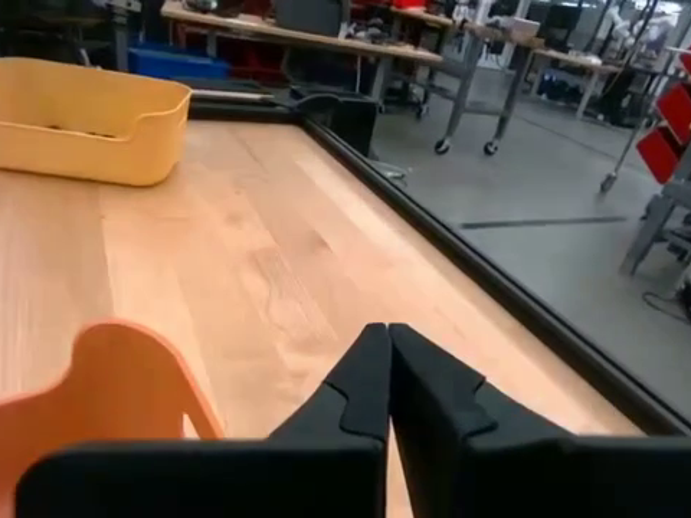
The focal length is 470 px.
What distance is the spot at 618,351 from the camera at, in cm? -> 171
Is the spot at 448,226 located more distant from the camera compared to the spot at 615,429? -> yes
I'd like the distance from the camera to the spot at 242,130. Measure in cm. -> 67
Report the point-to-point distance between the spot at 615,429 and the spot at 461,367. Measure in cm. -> 28
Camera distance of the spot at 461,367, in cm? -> 8
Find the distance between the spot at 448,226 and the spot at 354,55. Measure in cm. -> 276
